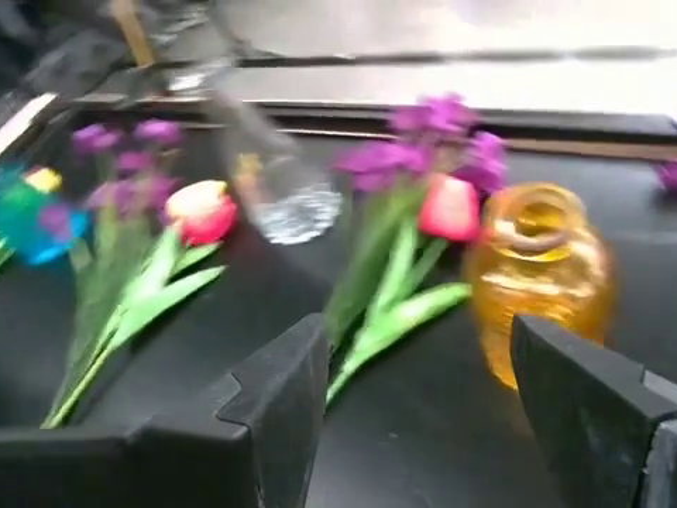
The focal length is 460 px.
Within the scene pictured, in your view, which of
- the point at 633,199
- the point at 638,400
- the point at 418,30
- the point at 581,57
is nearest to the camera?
the point at 638,400

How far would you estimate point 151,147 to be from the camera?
434 millimetres

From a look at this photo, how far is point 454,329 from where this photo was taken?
288 millimetres

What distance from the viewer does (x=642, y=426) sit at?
0.057 meters

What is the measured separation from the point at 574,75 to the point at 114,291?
1644mm

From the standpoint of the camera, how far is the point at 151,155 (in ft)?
1.439

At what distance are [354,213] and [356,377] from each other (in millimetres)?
138

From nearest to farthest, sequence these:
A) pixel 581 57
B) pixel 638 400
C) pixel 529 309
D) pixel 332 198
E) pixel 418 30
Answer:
1. pixel 638 400
2. pixel 529 309
3. pixel 332 198
4. pixel 581 57
5. pixel 418 30

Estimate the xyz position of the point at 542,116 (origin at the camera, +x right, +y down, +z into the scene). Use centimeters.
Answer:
(15.8, -10.7, 34.0)

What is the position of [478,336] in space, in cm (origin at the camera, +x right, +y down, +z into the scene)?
(8.8, 5.2, 27.9)

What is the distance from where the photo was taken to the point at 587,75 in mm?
1499

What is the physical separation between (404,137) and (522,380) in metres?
0.287

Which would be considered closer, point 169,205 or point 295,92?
point 169,205

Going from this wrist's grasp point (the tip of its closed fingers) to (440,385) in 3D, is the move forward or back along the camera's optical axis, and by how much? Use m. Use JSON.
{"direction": "forward", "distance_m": 0.164}

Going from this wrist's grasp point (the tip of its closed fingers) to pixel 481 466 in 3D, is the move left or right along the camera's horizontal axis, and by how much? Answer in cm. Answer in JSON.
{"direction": "right", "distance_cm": 5.5}

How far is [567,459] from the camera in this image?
0.252ft

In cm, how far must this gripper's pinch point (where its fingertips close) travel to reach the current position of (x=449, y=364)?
18.2

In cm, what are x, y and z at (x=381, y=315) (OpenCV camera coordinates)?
(2.9, 4.0, 30.1)

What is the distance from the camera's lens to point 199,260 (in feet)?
1.357

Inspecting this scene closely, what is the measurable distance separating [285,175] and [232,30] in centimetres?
275.0

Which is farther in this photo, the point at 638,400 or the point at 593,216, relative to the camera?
the point at 593,216

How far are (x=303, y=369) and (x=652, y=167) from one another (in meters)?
0.323

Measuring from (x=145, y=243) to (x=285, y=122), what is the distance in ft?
0.578

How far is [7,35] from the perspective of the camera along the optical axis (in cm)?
271.7

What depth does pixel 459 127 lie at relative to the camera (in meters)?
0.332

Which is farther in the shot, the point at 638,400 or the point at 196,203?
the point at 196,203

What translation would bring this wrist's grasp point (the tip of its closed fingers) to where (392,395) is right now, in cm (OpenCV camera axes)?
(1.2, 6.9, 17.3)
